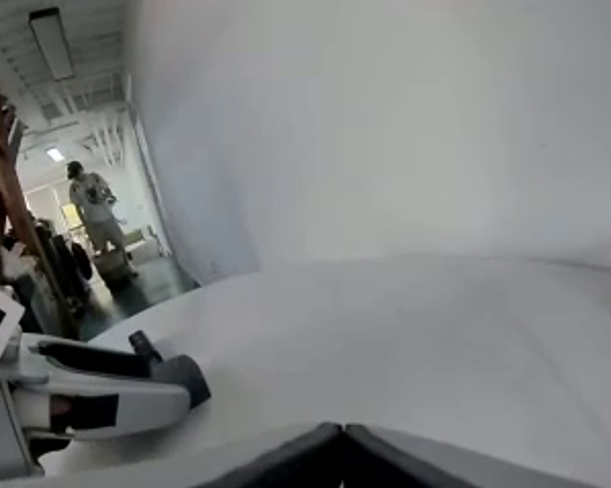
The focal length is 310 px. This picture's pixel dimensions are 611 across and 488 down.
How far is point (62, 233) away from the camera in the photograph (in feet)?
10.260

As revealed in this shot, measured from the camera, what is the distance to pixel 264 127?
29.87 inches

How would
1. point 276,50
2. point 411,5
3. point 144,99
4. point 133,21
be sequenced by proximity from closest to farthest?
point 411,5 < point 276,50 < point 133,21 < point 144,99

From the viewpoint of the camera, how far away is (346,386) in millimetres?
203

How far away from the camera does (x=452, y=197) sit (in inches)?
15.00

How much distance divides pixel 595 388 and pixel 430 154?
1.110 ft

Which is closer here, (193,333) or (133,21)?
(193,333)

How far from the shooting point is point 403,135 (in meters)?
0.419

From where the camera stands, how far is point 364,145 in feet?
1.608

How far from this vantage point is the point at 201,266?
220.1 centimetres

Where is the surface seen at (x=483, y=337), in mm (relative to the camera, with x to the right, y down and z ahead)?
(137, 72, 206)

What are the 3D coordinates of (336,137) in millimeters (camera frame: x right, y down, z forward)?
(53, -193, 544)

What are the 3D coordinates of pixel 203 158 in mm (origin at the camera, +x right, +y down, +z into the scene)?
(-436, -366, 1284)

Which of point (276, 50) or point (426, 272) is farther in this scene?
point (276, 50)

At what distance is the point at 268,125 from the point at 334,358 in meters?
0.638

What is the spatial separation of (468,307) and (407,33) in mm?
353

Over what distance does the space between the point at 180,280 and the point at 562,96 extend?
3136 millimetres

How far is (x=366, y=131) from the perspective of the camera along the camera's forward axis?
47.7cm

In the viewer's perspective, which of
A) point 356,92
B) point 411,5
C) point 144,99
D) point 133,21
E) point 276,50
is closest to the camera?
point 411,5

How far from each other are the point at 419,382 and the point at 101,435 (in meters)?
0.199

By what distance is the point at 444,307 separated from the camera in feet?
0.862

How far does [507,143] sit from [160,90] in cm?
182.2

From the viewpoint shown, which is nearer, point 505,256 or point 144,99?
point 505,256
